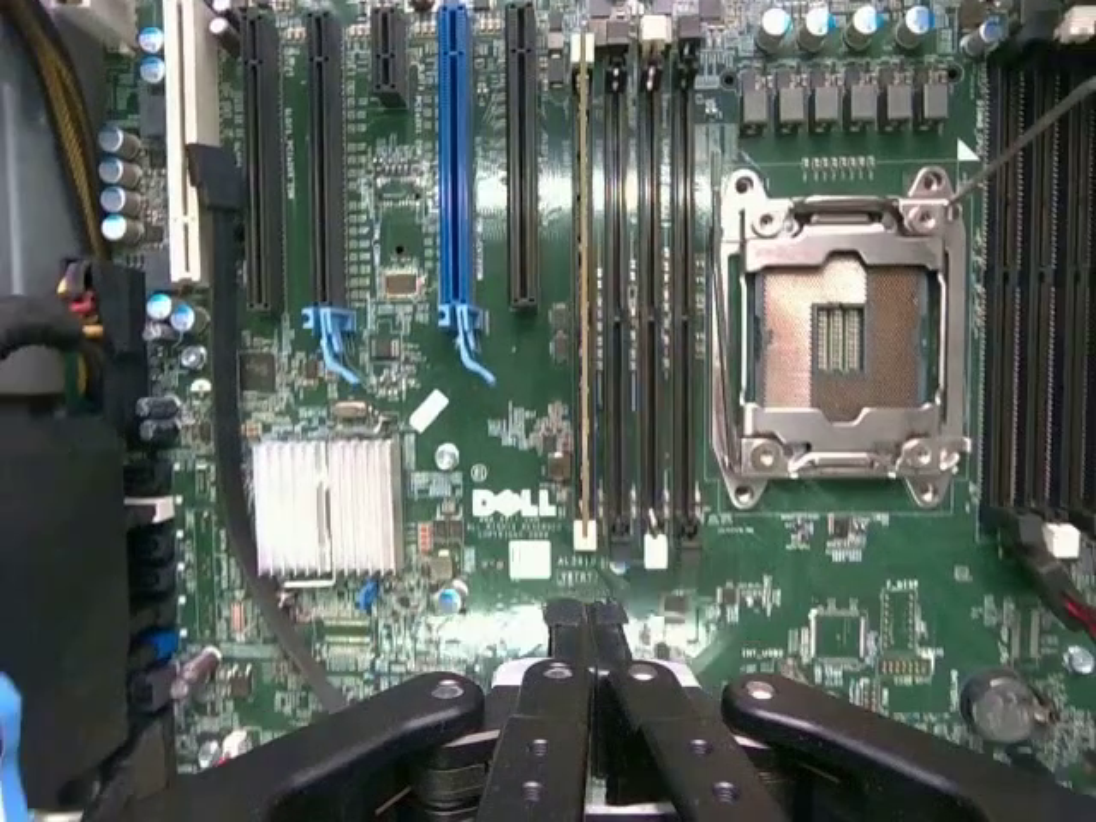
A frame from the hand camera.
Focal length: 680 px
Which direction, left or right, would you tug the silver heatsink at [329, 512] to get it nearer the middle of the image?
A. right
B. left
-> A
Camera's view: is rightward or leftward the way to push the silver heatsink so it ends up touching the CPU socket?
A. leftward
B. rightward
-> B
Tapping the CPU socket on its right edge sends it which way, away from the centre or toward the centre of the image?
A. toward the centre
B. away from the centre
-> A
